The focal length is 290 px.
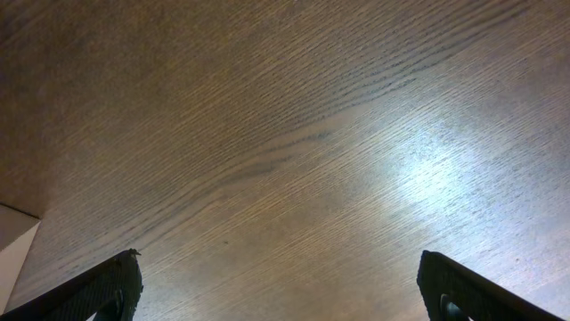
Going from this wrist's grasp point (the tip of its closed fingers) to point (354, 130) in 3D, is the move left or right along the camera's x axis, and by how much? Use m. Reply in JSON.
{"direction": "right", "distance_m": 0.057}

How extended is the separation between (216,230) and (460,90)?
0.753 feet

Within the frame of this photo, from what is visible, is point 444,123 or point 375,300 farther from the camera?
point 375,300

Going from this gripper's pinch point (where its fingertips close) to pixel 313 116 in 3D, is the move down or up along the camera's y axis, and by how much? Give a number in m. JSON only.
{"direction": "up", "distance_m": 0.068}

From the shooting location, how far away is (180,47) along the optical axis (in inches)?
7.72

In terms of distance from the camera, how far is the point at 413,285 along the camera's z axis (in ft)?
0.967

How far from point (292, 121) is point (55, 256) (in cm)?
23.1

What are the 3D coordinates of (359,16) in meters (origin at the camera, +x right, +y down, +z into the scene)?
(0.053, -0.099, 0.200)

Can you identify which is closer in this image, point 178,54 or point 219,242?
point 178,54

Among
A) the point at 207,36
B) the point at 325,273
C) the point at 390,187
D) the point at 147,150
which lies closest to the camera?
the point at 207,36

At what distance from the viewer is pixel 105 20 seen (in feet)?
0.611

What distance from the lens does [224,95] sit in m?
0.210

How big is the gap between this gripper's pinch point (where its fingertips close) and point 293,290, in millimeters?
208

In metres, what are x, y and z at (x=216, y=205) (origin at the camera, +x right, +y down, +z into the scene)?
(-0.055, 0.038, 0.241)

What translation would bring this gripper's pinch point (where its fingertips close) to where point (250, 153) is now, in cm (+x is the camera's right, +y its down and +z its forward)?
(-2.5, -3.9, 13.3)

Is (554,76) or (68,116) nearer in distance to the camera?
(68,116)

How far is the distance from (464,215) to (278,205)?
0.176 m

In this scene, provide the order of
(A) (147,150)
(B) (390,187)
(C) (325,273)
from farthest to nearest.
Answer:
(C) (325,273), (B) (390,187), (A) (147,150)

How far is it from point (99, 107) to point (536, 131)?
0.351 meters

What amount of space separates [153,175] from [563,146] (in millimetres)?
351

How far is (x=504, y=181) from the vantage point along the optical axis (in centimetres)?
26.0

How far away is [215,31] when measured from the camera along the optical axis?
19.5 centimetres

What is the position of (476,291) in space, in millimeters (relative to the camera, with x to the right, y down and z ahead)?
(46, 32, 68)

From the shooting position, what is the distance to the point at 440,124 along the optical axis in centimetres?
23.4

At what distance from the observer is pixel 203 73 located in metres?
0.203

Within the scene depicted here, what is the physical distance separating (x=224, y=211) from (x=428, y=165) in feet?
0.584

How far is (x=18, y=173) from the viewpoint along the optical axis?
216 mm
